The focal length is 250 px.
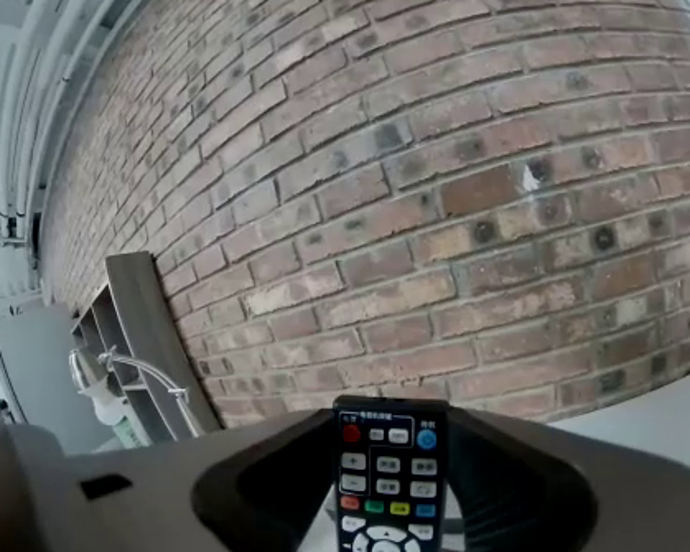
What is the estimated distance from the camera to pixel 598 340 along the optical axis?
25.2cm

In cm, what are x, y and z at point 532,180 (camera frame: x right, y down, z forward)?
(25.0, -13.7, 27.0)

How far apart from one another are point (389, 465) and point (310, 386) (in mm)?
432

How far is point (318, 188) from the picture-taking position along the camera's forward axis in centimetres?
40.3

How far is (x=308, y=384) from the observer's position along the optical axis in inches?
19.04

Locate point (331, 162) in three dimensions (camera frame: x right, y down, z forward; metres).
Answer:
(-0.025, -0.182, 0.386)

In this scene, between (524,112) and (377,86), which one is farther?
(377,86)

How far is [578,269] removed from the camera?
0.26 meters

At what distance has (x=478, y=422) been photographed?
0.07 m

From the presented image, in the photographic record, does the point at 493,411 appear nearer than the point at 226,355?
Yes

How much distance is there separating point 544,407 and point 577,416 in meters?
0.07

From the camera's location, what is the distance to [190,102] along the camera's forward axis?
20.04 inches

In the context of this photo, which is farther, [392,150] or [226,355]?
[226,355]

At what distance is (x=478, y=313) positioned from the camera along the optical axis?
330 mm

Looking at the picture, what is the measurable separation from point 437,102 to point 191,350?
0.79 meters

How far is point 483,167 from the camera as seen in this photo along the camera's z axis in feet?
0.97

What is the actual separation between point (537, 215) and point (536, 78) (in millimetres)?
206
